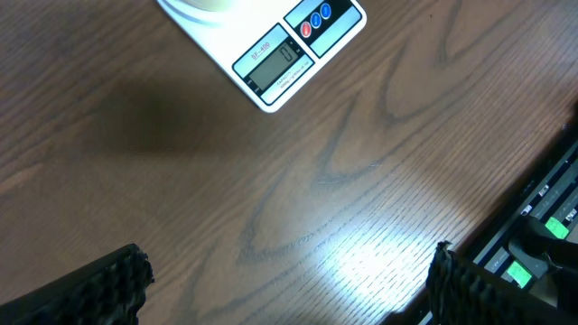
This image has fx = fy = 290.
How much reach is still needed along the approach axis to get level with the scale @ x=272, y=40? 25.0 cm from the fingertips.
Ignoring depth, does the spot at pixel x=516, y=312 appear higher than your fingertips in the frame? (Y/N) N.
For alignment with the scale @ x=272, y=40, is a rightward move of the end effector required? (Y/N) N
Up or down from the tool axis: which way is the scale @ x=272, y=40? It's up in the gripper's frame.
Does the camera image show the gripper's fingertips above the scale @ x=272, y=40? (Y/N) N.
